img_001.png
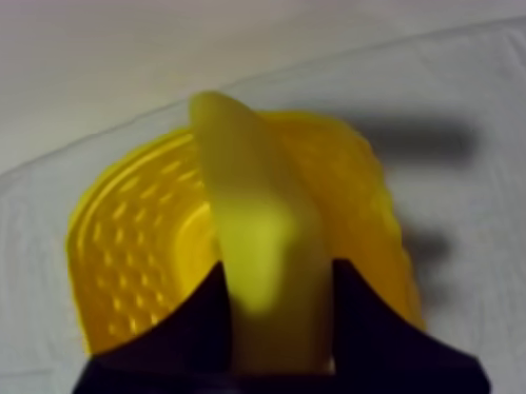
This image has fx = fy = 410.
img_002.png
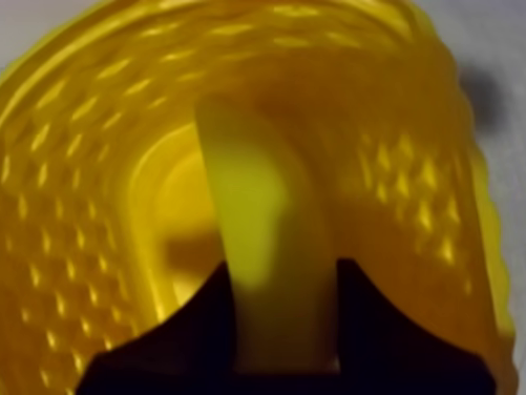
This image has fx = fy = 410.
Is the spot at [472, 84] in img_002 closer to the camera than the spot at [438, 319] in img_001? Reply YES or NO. YES
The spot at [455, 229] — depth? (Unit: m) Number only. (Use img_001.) 0.281
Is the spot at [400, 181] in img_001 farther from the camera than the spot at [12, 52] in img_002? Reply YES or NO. YES
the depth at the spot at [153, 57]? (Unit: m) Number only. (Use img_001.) 0.291
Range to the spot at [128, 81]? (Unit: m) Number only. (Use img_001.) 0.307
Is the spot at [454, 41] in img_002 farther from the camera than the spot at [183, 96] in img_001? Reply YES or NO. NO
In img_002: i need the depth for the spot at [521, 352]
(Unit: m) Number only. 0.190
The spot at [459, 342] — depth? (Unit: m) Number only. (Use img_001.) 0.266
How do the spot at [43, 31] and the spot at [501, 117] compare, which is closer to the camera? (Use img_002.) spot at [501, 117]
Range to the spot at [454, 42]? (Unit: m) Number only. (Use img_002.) 0.206
